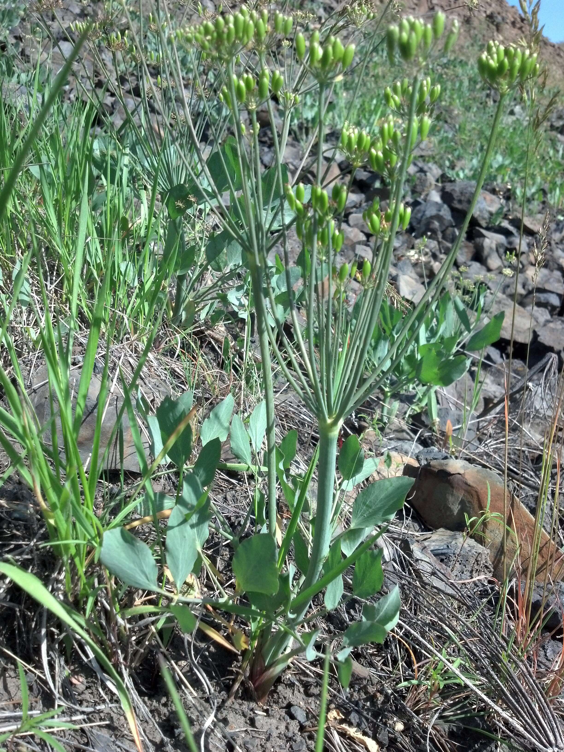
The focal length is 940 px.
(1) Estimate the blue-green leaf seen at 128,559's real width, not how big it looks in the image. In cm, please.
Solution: about 3.6 cm
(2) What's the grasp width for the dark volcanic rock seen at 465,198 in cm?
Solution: about 8.5 cm
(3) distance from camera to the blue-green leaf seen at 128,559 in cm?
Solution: about 74.3 cm
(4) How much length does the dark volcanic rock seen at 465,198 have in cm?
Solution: about 15.5 cm
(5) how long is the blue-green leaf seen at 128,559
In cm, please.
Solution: about 6.1 cm
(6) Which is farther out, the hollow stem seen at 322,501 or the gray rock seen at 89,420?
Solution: the gray rock
